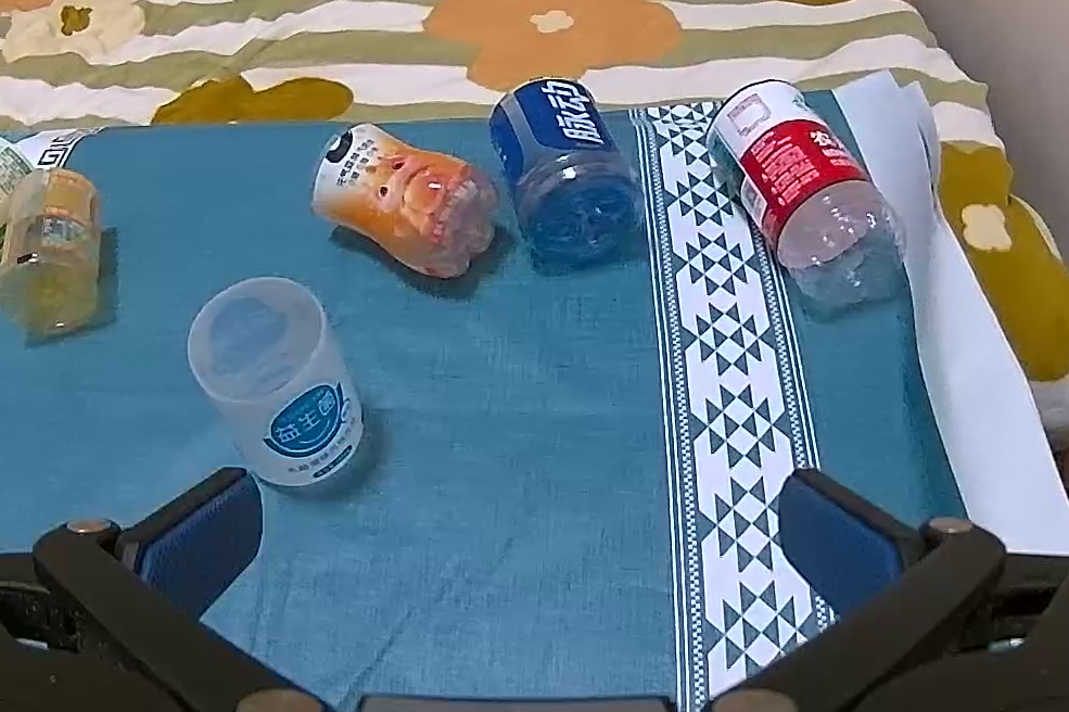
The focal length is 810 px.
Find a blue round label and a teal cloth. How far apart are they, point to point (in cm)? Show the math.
Blue round label: pixel (305, 428), depth ≈ 31.2 cm
Teal cloth: pixel (492, 545), depth ≈ 32.3 cm
Offset in the image plane ≈ 9.0 cm
Depth offset = 32.3 − 31.2 = 1.1 cm
Distance = √(offset in the image plane² + depth offset²) = √(9.0² + 1.1²) = 9.1 cm
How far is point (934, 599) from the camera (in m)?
0.070
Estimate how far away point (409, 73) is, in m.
0.852
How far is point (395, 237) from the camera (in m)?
0.391
